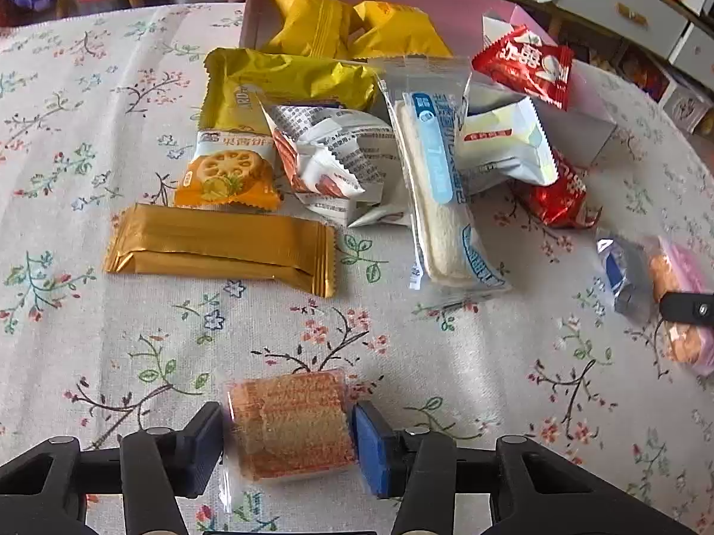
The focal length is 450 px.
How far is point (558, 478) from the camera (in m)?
0.075
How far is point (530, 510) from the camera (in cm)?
6.3
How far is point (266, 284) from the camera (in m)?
0.197
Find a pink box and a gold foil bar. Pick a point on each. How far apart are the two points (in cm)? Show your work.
Pink box: at (580, 130), depth ≈ 23.2 cm
Gold foil bar: at (153, 240), depth ≈ 19.2 cm
Difference across the image ≈ 26.6 cm
Depth difference = 23.2 − 19.2 = 4.0 cm
Total distance = √(difference across the image² + depth difference²) = √(26.6² + 4.0²) = 26.9 cm
